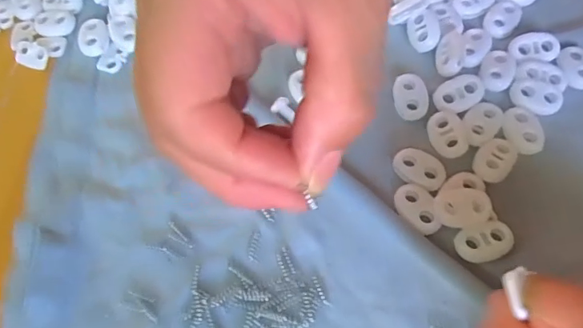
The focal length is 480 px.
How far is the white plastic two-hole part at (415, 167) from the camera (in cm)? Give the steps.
Opposite edges: (394, 156), (444, 180)
True size ≈ 2.3 cm
Apparent size = √((444 - 394)² + (180 - 156)²) = 55 px
Distance from the camera = focal length × true size / apparent size = 480 × 2.3 / 55 = 20.1 cm
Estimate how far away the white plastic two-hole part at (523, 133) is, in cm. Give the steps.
Opposite edges: (523, 108), (523, 154)
True size ≈ 2.0 cm
Apparent size = 154 - 108 = 46 px
Distance from the camera = focal length × true size / apparent size = 480 × 2.0 / 46 = 20.9 cm
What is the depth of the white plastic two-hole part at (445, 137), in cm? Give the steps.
Opposite edges: (447, 111), (447, 158)
True size ≈ 2.0 cm
Apparent size = 158 - 111 = 47 px
Distance from the camera = focal length × true size / apparent size = 480 × 2.0 / 47 = 20.4 cm
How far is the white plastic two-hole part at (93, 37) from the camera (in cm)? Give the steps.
Opposite edges: (93, 18), (93, 57)
True size ≈ 2.0 cm
Apparent size = 57 - 18 = 39 px
Distance from the camera = focal length × true size / apparent size = 480 × 2.0 / 39 = 24.6 cm
